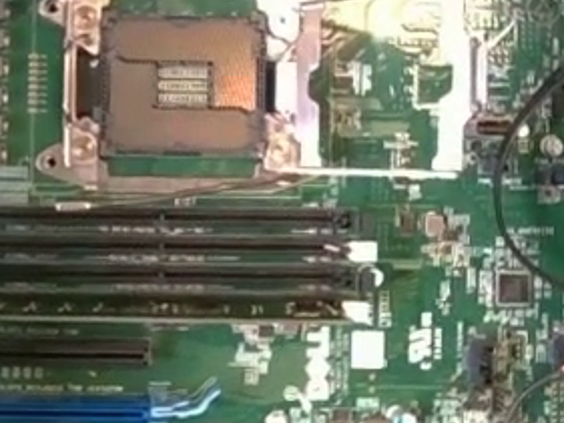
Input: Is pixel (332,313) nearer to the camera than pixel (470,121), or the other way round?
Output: pixel (470,121)
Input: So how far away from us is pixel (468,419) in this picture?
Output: 12.0 in
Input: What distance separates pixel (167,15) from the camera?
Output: 10.9 in
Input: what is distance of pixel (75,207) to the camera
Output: 10.9 in
